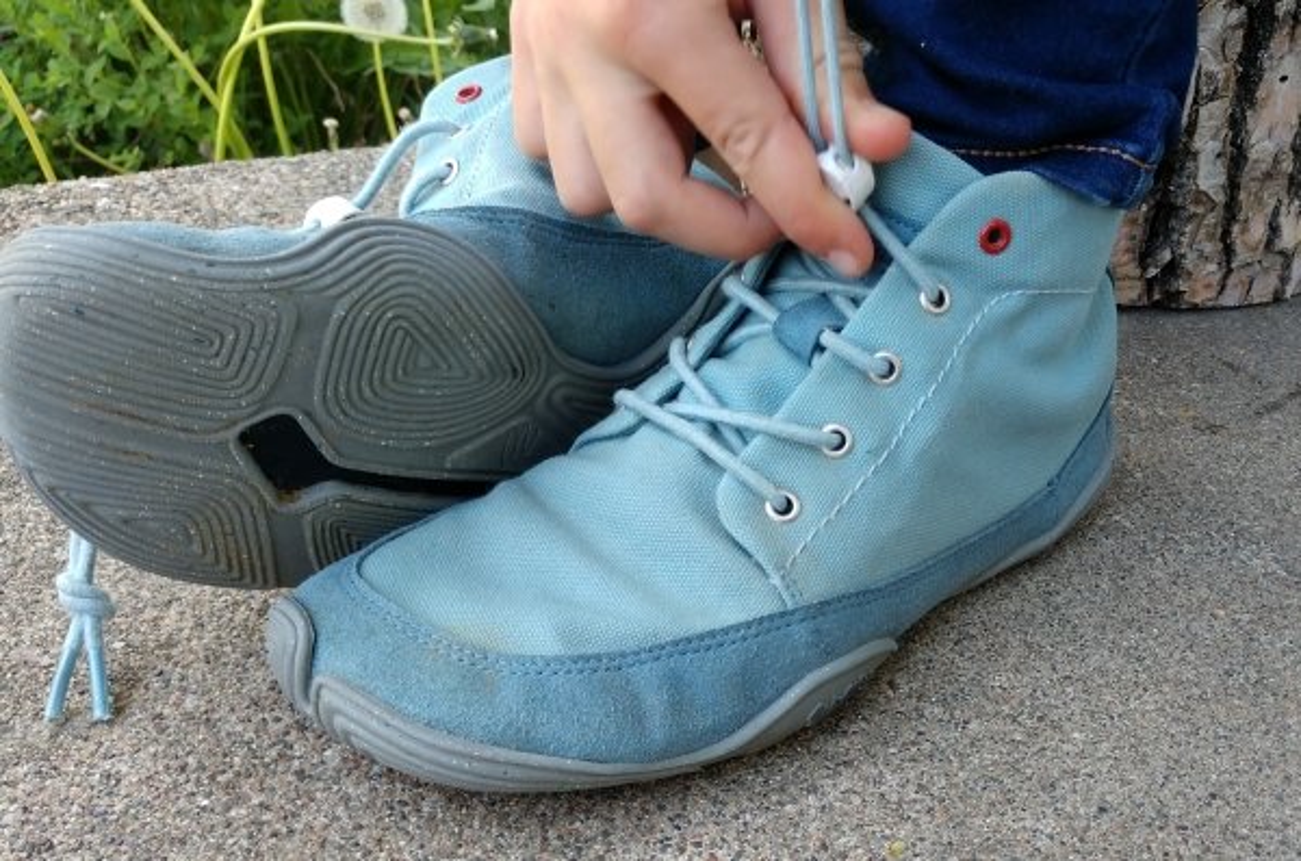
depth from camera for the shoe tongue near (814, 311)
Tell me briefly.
Close to 699 mm.
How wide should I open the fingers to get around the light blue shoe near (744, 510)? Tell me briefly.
roughly 102 mm
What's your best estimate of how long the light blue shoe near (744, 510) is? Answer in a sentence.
It measures roughly 248 mm.
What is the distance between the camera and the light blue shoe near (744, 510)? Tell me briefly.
Looks like 677 mm.
